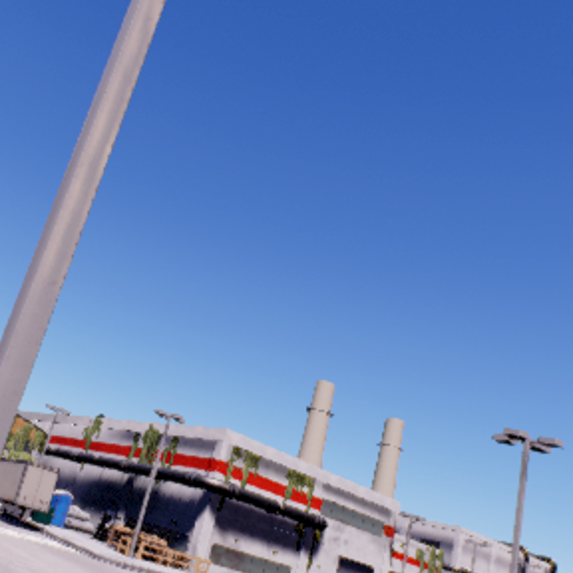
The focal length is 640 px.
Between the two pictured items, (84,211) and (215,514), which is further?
(215,514)

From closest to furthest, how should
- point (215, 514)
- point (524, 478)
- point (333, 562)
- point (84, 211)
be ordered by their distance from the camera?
1. point (84, 211)
2. point (524, 478)
3. point (215, 514)
4. point (333, 562)

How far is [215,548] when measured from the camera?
48.1 metres

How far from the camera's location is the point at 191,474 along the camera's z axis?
48.5 metres

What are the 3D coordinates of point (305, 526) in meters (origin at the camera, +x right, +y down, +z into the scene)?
(1.03, 20.61, 55.02)

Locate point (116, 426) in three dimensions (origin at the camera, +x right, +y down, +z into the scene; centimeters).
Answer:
(-1737, 1420, 6113)

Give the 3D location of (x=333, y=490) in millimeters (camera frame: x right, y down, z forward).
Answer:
(3491, 18363, 58147)

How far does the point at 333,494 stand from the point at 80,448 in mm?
26417

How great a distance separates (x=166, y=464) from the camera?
5362 centimetres

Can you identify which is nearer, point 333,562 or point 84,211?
point 84,211

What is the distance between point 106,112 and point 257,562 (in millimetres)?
52535

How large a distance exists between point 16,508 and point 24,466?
9433 millimetres

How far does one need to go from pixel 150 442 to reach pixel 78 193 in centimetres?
5561

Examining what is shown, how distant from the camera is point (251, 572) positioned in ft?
165

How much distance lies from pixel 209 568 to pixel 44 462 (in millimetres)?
30669

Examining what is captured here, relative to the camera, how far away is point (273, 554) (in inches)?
2047

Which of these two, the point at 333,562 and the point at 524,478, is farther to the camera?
the point at 333,562

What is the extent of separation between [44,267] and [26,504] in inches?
1658

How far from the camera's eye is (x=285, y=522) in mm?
53518

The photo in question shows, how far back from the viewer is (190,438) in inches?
2086

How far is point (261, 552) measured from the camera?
51.2 metres

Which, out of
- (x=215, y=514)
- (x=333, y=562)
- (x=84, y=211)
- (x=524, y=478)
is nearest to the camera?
(x=84, y=211)

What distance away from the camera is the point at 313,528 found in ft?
179
